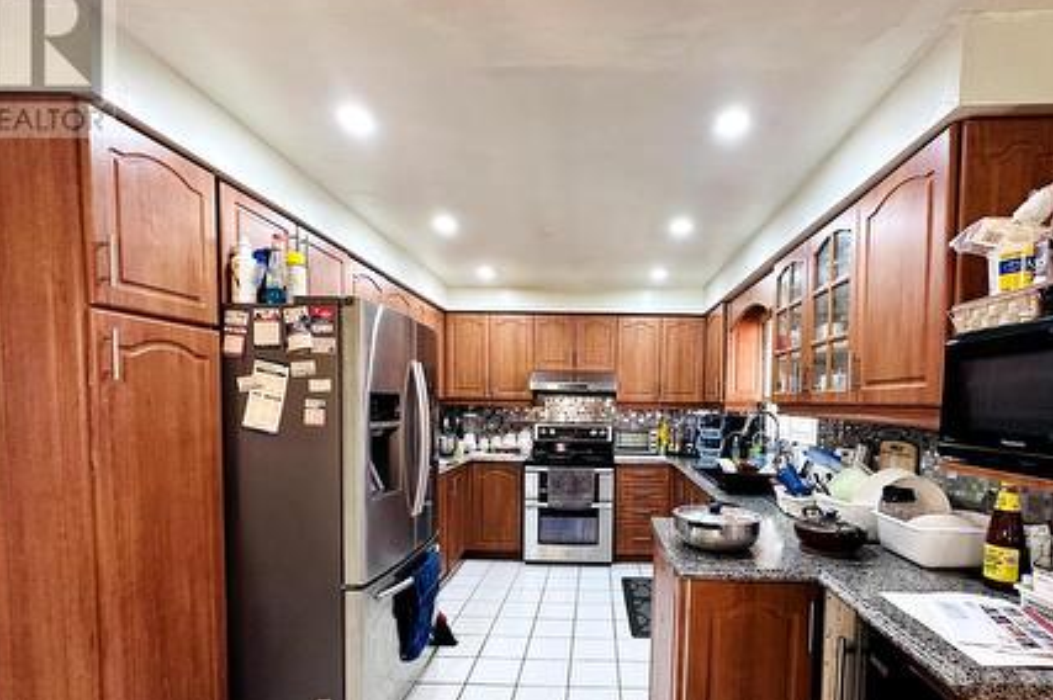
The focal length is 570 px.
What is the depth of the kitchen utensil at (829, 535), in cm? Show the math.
Endpoints: (793, 522), (865, 543)
True span ~ 24.1 cm
Span in the image = sqrt((865 - 793)**2 + (543 - 522)**2) = 75 px
Distance from the camera = focal length * true span / span in the image = 570 * 24.1 / 75 = 183.2 cm
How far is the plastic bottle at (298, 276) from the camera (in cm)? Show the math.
Endpoints: (296, 249), (297, 297)
True span ~ 19.4 cm
Span in the image = sqrt((297 - 296)**2 + (297 - 249)**2) = 48 px
Distance from the camera = focal length * true span / span in the image = 570 * 19.4 / 48 = 230.4 cm
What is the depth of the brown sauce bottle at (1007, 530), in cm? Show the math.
Endpoints: (1010, 485), (1003, 588)
True span ~ 27.5 cm
Span in the image = sqrt((1010 - 1003)**2 + (588 - 485)**2) = 103 px
Distance from the camera = focal length * true span / span in the image = 570 * 27.5 / 103 = 152.2 cm
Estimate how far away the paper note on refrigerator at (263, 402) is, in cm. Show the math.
Endpoints: (263, 360), (263, 432)
True span ~ 27.0 cm
Span in the image = 432 - 360 = 72 px
Distance from the camera = focal length * true span / span in the image = 570 * 27.0 / 72 = 213.8 cm
